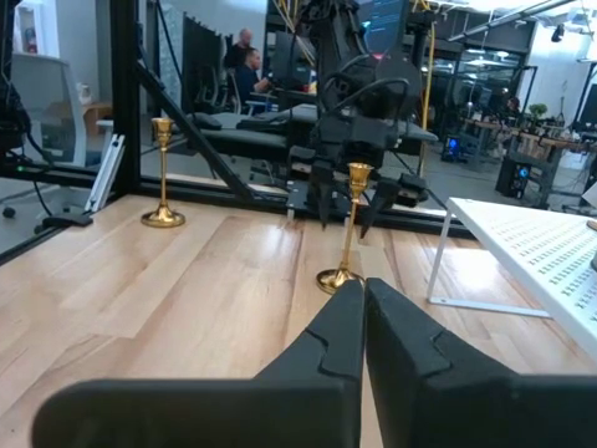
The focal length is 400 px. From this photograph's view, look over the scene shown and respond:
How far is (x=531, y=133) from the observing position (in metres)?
4.144

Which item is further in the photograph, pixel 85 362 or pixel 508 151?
pixel 508 151

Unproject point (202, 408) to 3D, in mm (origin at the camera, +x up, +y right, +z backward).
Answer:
(-16, -8, -36)

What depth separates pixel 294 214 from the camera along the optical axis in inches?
30.08

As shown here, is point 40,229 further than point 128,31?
No

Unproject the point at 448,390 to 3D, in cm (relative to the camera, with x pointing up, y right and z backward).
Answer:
(-2.2, 2.0, -5.2)

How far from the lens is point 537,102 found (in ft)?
14.011

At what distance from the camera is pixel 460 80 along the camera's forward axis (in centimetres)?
454.4

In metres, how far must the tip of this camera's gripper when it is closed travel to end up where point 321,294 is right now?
0.398

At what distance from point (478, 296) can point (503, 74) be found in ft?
15.422

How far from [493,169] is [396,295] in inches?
200.44

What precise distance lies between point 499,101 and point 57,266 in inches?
193.22

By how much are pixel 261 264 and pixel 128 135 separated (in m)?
0.377

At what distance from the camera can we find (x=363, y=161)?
51.6 cm

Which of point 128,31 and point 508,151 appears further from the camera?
point 508,151

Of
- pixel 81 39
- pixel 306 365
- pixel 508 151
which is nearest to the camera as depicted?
pixel 306 365

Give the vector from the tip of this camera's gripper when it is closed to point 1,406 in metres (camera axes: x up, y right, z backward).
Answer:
(-0.111, -0.229, -0.193)

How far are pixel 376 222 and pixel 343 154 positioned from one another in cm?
28.1

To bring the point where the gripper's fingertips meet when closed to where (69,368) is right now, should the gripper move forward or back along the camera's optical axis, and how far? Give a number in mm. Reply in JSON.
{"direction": "forward", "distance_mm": 233}

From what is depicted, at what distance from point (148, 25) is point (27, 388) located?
0.615m

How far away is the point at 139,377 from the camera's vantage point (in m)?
0.338

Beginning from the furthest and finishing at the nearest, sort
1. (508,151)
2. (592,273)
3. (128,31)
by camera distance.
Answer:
(508,151) > (128,31) > (592,273)

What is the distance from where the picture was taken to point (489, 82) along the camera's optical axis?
443.4 centimetres

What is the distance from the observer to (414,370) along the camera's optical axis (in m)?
0.062

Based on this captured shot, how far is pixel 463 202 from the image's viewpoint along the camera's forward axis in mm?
452

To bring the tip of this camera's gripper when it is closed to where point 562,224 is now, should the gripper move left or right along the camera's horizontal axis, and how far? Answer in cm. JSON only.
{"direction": "right", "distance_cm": 27.3}

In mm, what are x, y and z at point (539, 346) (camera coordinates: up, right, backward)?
(-139, 273, -437)
